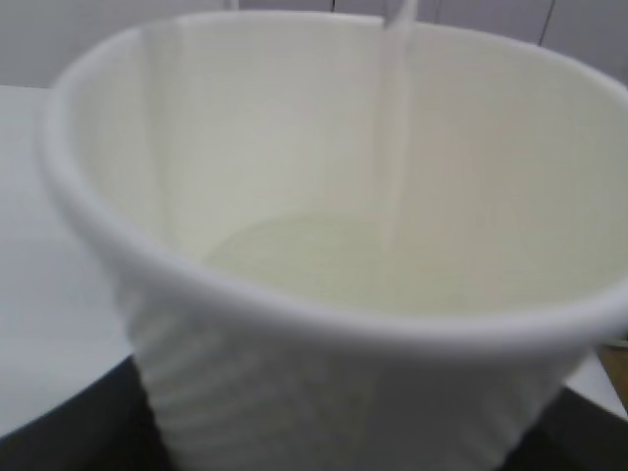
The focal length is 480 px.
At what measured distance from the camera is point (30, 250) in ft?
1.057

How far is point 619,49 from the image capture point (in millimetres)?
928

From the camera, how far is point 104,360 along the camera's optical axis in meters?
0.256

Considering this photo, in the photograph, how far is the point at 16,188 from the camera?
14.91 inches

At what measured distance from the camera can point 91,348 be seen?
0.859 ft

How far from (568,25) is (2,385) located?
3.563 feet

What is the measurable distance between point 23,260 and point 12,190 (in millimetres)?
91

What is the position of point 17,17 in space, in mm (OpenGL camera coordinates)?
(-372, 254, -609)

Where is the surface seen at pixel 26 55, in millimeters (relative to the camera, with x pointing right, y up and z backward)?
(-364, 208, -618)

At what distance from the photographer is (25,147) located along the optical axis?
0.432 meters

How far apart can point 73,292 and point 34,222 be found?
0.086 meters

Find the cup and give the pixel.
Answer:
(392,128)

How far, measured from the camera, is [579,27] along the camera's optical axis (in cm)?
95.8

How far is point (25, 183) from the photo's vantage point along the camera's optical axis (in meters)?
0.385
